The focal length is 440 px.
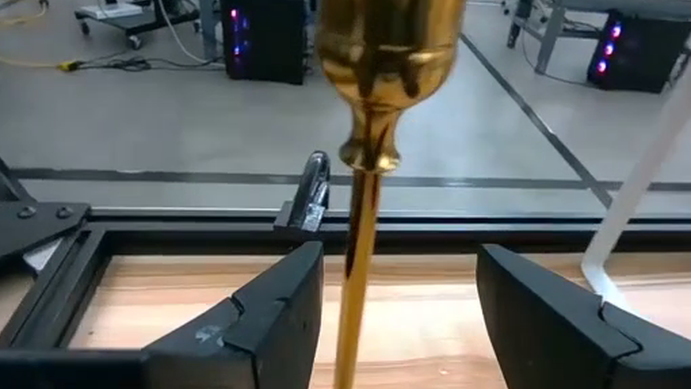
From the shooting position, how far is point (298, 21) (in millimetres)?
2496

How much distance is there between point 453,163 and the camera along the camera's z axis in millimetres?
2095

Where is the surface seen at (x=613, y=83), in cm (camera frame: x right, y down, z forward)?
(189.1, -78.5, 301.2)

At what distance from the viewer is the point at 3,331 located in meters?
0.203

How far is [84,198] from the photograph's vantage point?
169.9 centimetres

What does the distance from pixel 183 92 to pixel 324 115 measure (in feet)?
2.722

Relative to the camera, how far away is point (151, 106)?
236.0 cm

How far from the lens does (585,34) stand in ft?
10.229

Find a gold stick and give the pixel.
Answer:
(365, 190)

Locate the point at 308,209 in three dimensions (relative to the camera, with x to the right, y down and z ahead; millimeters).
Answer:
(-23, 9, 280)

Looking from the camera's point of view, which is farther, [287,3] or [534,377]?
[287,3]

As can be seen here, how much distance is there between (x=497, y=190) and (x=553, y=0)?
1886 millimetres

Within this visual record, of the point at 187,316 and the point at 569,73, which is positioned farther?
the point at 569,73

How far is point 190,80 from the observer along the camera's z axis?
265.5cm

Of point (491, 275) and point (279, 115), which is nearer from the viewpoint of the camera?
point (491, 275)

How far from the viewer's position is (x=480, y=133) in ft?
7.780

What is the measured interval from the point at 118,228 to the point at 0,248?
2.18 inches

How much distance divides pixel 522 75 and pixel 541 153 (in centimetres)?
119.1
